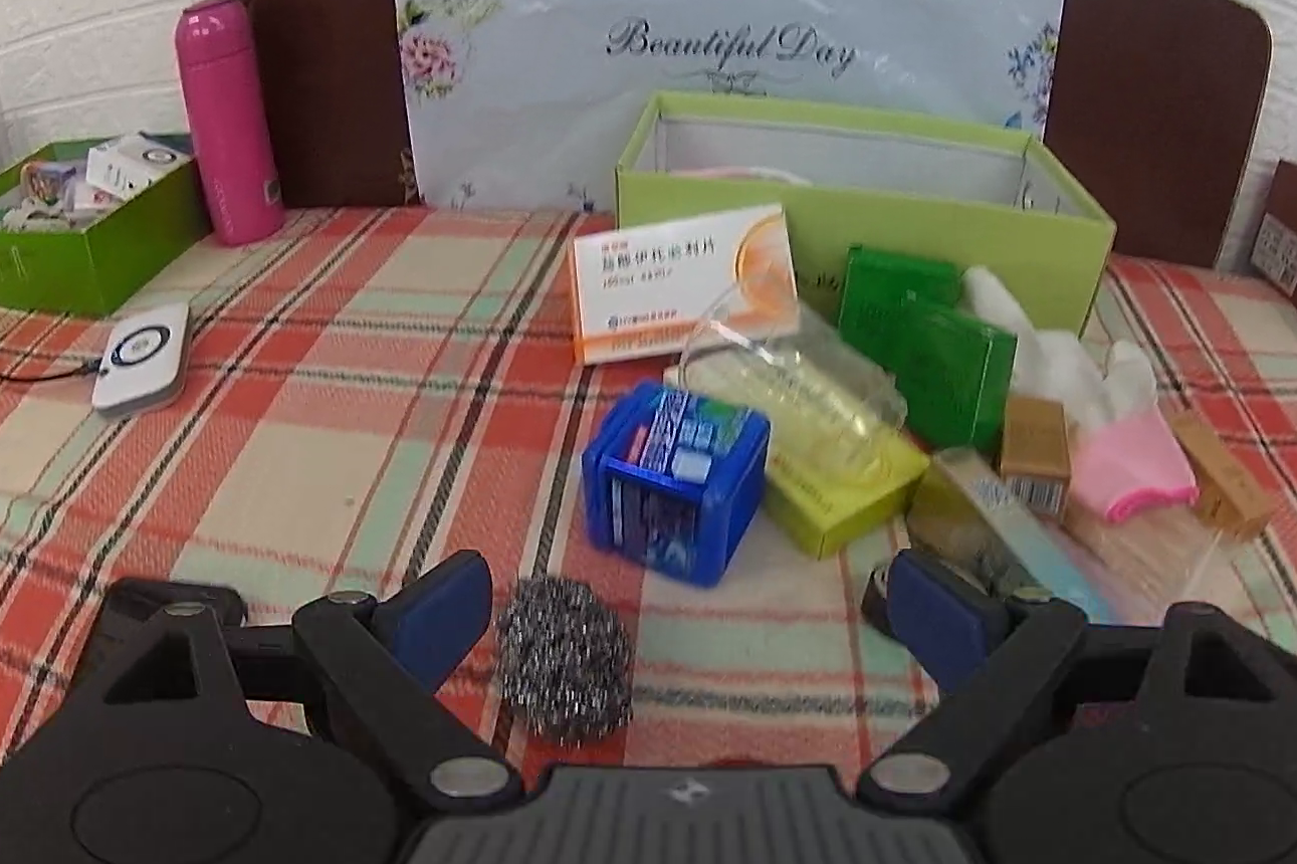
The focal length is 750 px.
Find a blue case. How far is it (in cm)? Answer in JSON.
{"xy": [674, 481], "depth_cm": 25.3}
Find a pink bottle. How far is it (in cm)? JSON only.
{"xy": [225, 121], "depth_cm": 45.5}
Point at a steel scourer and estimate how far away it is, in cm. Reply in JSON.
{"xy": [563, 667], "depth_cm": 20.3}
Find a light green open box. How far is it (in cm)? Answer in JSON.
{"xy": [860, 211], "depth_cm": 37.0}
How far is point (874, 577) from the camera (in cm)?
27.3
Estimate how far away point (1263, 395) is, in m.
0.390
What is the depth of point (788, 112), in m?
0.493
